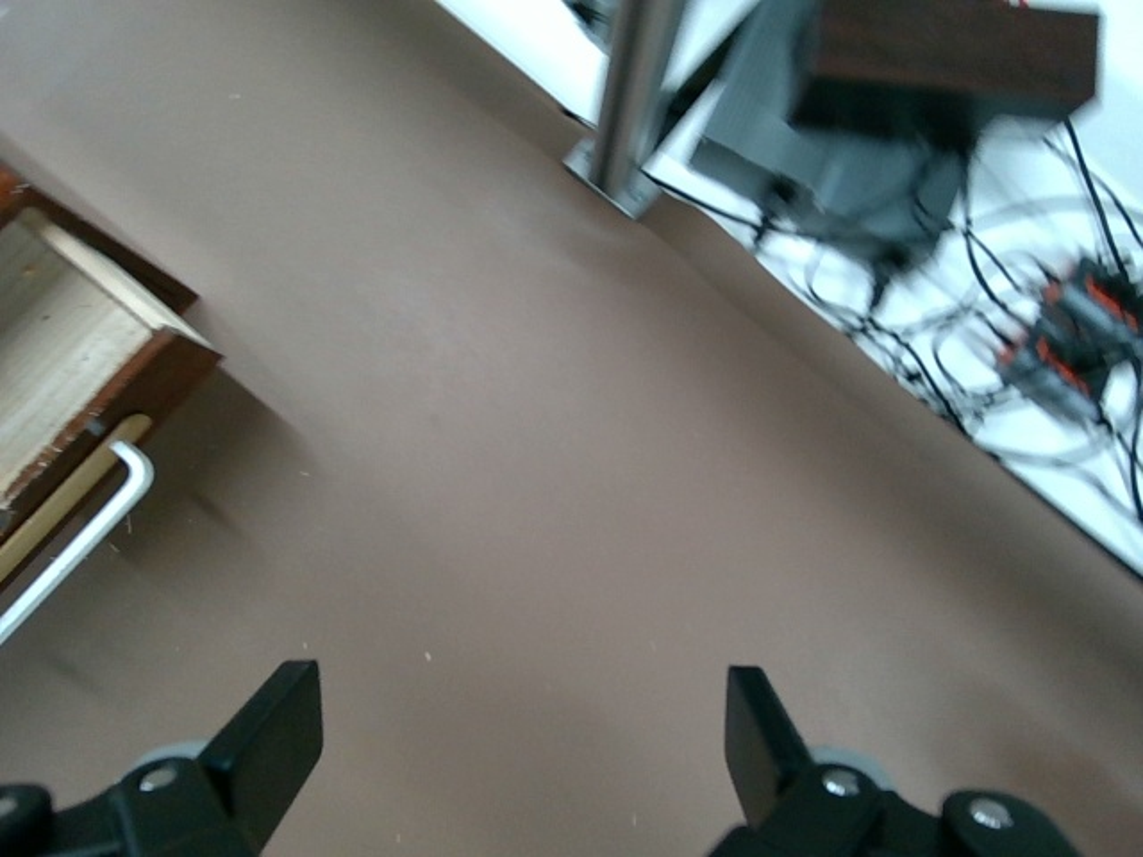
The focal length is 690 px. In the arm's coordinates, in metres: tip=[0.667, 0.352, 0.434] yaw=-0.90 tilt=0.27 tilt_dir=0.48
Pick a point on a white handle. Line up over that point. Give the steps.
White handle: at (140, 472)
Spot straight below the gripper: (532, 578)
Gap right in the picture ≈ -0.279 m
Gap up in the picture ≈ 0.082 m
Picture right, in the arm's axes = (cos(yaw), sin(yaw)) = (cos(-0.90), sin(-0.90)) = (0.622, -0.783)
Picture up, in the arm's axes = (-sin(yaw), cos(yaw)) = (0.783, 0.622)
Move = gap right · picture right + gap up · picture up = -0.279 · (0.622, -0.783) + 0.082 · (0.783, 0.622) = (-0.109, 0.269) m
New position = tip + move = (0.667, 0.352) + (-0.109, 0.269) = (0.558, 0.621) m
Distance to move = √((-0.109)² + 0.269²) = 0.290 m
Lined up before the move (within 0.02 m)? 0.290 ≥ 0.02, so no
